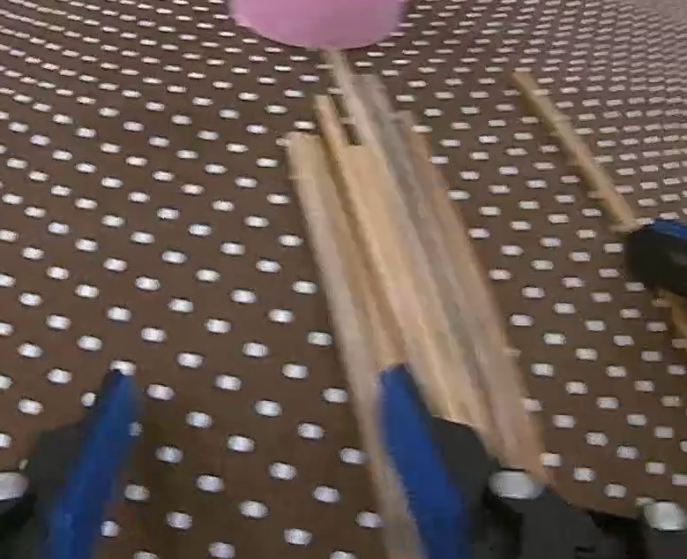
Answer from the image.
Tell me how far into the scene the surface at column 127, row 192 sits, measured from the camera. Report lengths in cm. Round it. Roughly 16 cm from the viewpoint.
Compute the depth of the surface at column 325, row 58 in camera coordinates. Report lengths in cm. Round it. 21 cm or so.
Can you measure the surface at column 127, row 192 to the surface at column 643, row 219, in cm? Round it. Straight line: 19 cm.
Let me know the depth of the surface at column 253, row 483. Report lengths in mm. I'd estimate 119 mm.
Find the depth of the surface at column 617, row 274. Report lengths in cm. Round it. I'd estimate 17 cm.
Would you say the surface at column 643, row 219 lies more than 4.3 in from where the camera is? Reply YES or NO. YES.
